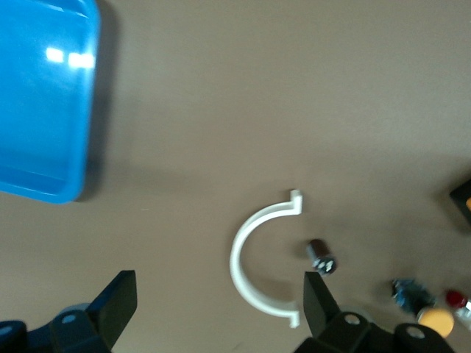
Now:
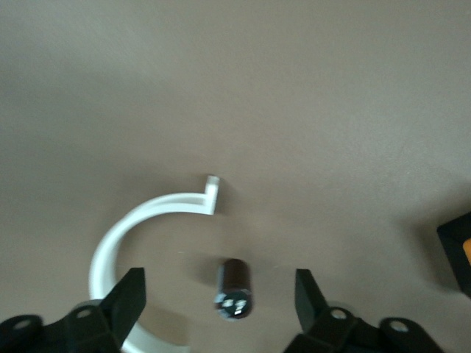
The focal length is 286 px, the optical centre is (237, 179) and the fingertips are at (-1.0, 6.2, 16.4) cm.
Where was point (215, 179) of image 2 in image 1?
[297, 191]
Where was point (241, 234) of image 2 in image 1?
[318, 222]
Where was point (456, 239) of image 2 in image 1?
[462, 199]
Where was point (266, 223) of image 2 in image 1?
[333, 212]
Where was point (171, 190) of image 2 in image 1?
[268, 203]
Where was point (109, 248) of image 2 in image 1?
[238, 251]
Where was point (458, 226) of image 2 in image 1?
[462, 191]
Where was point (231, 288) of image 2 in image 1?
[322, 255]
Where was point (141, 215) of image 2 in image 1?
[254, 225]
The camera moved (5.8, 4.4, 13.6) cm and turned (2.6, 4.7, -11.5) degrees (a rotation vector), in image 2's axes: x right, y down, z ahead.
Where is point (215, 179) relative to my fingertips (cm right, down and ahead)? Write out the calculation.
Match in image 1: (297, 191)
Lens distortion: small
With the camera's turn undone = (297, 191) rotated by (-2.6, -4.7, 11.5) degrees = (268, 213)
Disparity in x = 268 - 215 = 53 px
Pixels from centre = 268 - 237 = 31 px
Depth = (focal length * move right - pixels from centre * move ahead) / disparity = (286 * 5.8 - 31 * 13.6) / 53 = (1658.8 - 421.6) / 53 = 1237.2 / 53 = 23.3 cm
Right of the camera = (x - centre x) * depth / focal length = (215 - 237) * 23.3 / 286 = -1.8 cm
Down from the camera = (y - centre y) * depth / focal length = (179 - 179) * 23.3 / 286 = 0.0 cm
Offset = (right, down, depth) - fingertips = (-1.8, 0.0, 23.3) - (-1.0, 6.2, 16.4) = (-0.8, -6.2, 6.9) cm
Would closing now pinch that exact spot? no
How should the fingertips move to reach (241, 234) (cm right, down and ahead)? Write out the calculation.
Match in image 1: (318, 222)
Lens distortion: small
With the camera's turn undone = (318, 222) rotated by (-2.6, -4.7, 11.5) degrees = (283, 247)
Disparity in x = 283 - 241 = 42 px
Pixels from centre = 283 - 237 = 46 px
Depth = (focal length * move right - pixels from centre * move ahead) / disparity = (286 * 5.8 - 46 * 13.6) / 42 = (1658.8 - 625.6) / 42 = 1033.2 / 42 = 24.6 cm
Right of the camera = (x - centre x) * depth / focal length = (241 - 237) * 24.6 / 286 = 0.3 cm
Down from the camera = (y - centre y) * depth / focal length = (234 - 179) * 24.6 / 286 = 4.7 cm
Offset = (right, down, depth) - fingertips = (0.3, 4.7, 24.6) - (-1.0, 6.2, 16.4) = (1.3, -1.5, 8.2) cm
Would closing now pinch that exact spot? no
